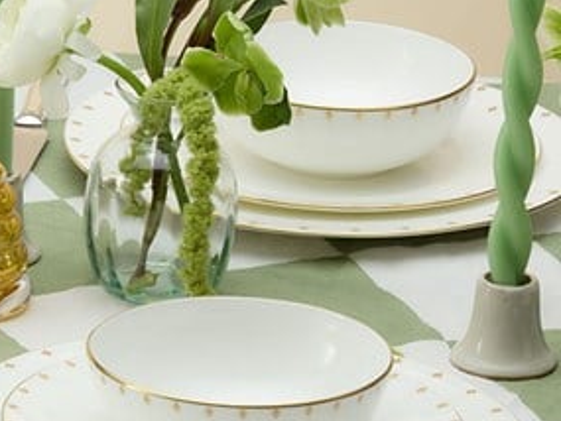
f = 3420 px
What's the range from the camera to the green twisted candle seen at (520,103)? Answer in metres. Number only.
Answer:
1.69
Straight-line distance, the green twisted candle seen at (520,103) to the white bowl seen at (237,380)? Answer in metres. Number only.
Answer:
0.21
Which is further off, the white bowl seen at (237,380) or the point at (384,140)?
Answer:
point at (384,140)
How far would I have to move to get from the point at (384,140) to the clear textured glass vase seen at (148,223) in a straight line? Answer in metres. Number only.
Answer:
0.18
What depth would a depth sensor at the camera report for the point at (140,229)? Answer in metres. Number only.
Answer:
1.79
